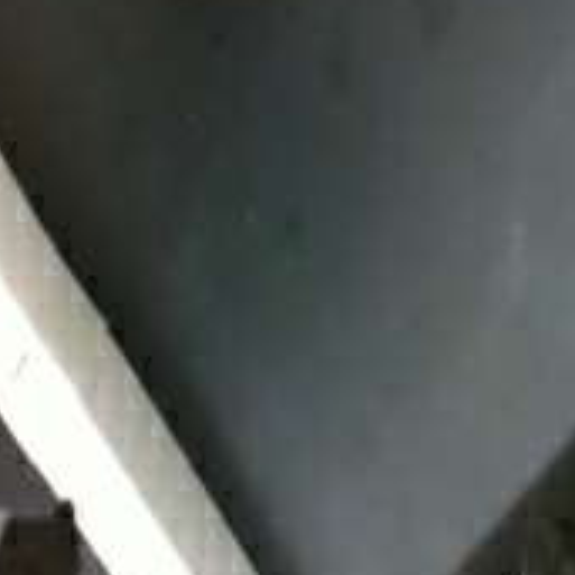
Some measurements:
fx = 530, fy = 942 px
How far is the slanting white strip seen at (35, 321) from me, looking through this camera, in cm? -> 16.4
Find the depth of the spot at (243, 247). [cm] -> 18.7
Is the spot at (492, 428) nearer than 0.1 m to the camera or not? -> No
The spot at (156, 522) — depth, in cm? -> 17.6
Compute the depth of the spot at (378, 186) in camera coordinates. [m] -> 0.183
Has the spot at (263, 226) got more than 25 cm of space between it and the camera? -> No
